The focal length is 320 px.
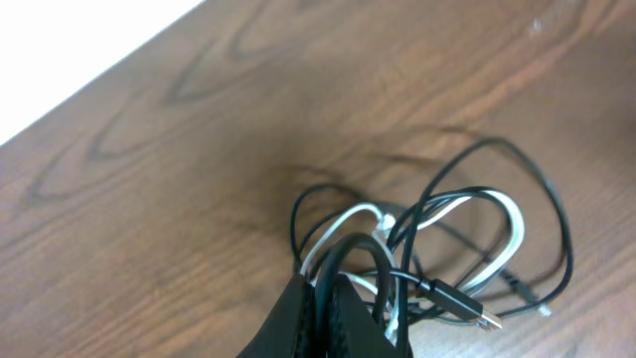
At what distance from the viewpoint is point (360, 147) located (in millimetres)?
321

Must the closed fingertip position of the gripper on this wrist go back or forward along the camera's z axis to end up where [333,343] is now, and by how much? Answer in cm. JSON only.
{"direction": "back", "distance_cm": 2.3}

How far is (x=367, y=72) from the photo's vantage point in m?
0.34

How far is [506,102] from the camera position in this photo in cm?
31.0

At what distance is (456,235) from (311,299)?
23.7 cm

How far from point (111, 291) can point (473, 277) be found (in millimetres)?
345

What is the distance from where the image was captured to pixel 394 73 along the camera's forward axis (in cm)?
33.8

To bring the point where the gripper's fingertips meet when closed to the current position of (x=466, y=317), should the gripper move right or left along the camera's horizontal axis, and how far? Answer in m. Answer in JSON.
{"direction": "right", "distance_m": 0.115}

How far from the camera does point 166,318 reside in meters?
0.31

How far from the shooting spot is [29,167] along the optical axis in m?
0.38

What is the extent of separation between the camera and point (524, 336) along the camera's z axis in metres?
0.26

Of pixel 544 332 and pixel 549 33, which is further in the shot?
pixel 549 33

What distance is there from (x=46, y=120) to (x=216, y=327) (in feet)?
1.11

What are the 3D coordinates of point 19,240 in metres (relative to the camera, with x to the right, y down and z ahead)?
(-0.336, 0.067, 0.356)

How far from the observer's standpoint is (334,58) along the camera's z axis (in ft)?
1.17

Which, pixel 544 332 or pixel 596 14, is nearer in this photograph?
pixel 544 332

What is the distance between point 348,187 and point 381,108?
89 millimetres

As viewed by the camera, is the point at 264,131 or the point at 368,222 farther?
the point at 264,131

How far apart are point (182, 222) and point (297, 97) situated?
0.18 meters

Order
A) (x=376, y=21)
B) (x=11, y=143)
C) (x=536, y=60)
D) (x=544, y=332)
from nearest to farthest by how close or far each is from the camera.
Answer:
(x=544, y=332) → (x=536, y=60) → (x=376, y=21) → (x=11, y=143)

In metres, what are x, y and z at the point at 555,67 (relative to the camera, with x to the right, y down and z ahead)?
(0.229, -0.110, 0.312)

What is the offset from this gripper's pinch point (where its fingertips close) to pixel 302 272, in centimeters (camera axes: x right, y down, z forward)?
(-1.6, 5.1, 20.0)

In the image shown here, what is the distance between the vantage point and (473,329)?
0.860ft

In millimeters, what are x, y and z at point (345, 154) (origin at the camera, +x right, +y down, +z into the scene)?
(24, -25, 322)

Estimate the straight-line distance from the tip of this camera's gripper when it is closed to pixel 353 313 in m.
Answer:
0.03

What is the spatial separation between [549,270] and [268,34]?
1.214ft

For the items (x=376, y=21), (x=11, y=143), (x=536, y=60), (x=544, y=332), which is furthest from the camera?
(x=11, y=143)
